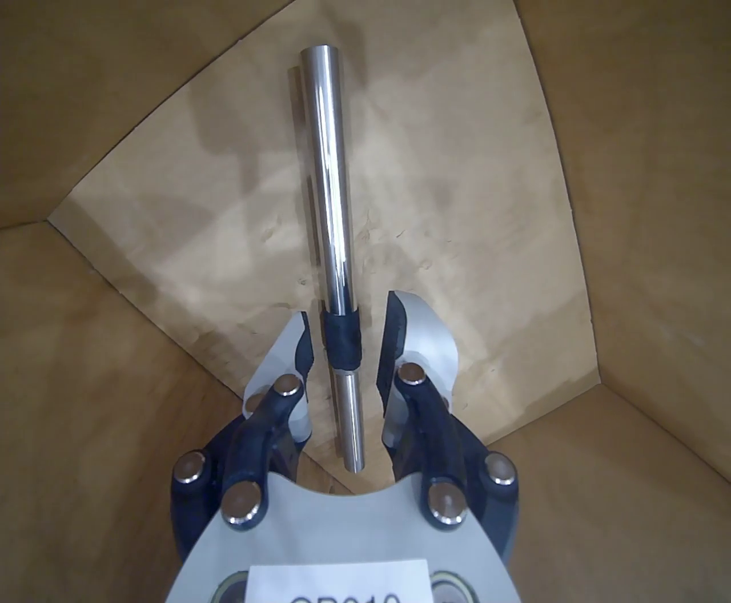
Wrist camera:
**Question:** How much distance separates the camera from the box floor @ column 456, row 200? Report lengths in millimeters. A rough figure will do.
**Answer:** 148 millimeters, roughly.

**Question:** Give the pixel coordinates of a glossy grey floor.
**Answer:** I can't tell, because I don't see any glossy grey floor.

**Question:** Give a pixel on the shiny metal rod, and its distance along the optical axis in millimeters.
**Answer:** column 328, row 172, 118 millimeters

